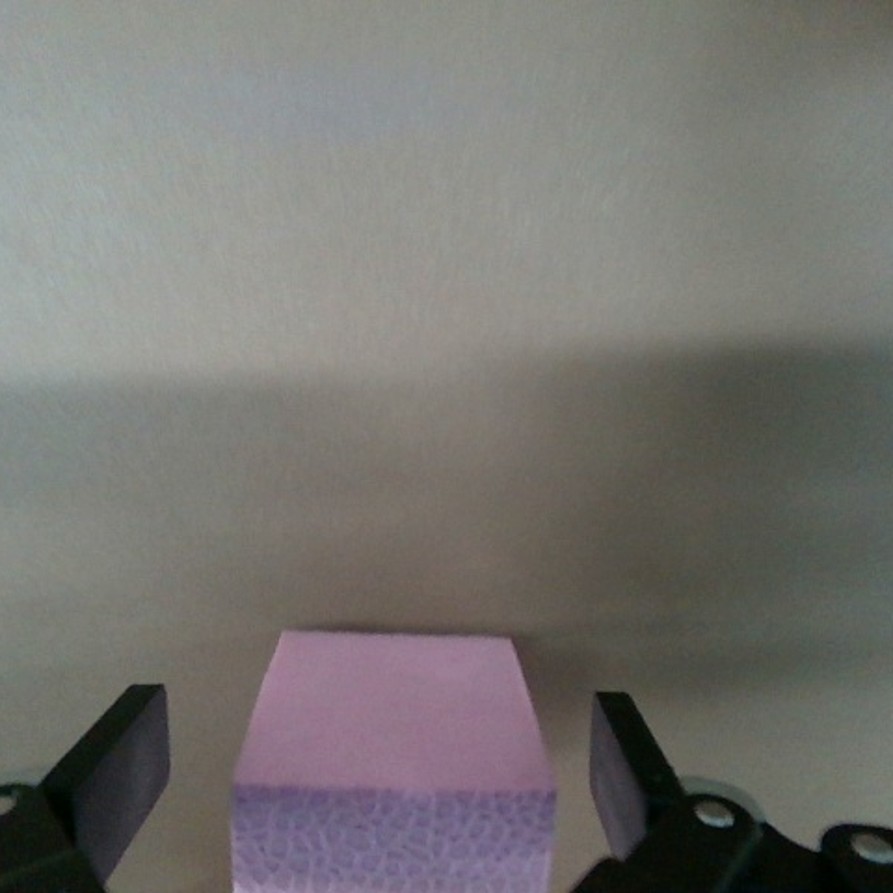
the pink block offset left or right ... 4 mm to the right
